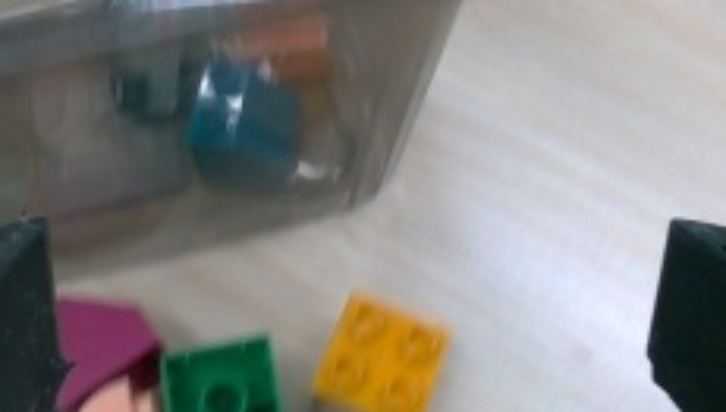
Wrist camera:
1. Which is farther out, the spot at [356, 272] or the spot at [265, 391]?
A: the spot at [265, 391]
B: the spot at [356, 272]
B: the spot at [356, 272]
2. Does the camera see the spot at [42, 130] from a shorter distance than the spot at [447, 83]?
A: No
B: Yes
B: Yes
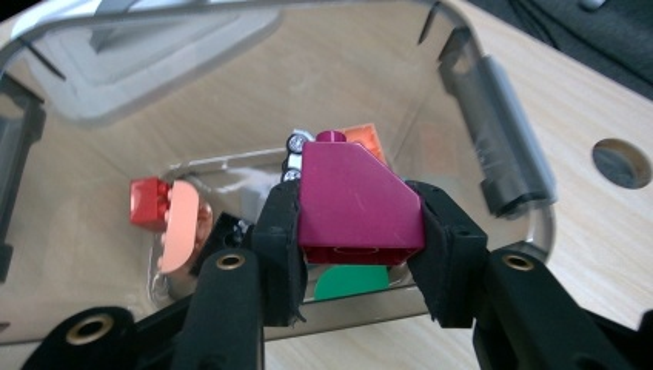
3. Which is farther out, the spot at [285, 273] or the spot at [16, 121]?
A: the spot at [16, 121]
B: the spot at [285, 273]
A: the spot at [16, 121]
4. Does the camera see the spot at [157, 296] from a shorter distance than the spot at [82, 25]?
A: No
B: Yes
A: No
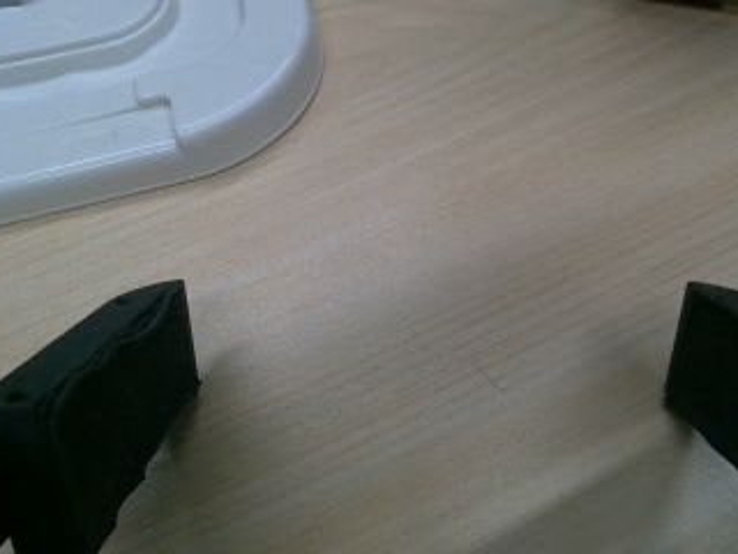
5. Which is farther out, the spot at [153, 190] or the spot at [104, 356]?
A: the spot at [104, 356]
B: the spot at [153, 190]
B: the spot at [153, 190]
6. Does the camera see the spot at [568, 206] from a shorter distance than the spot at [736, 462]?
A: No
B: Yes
A: No
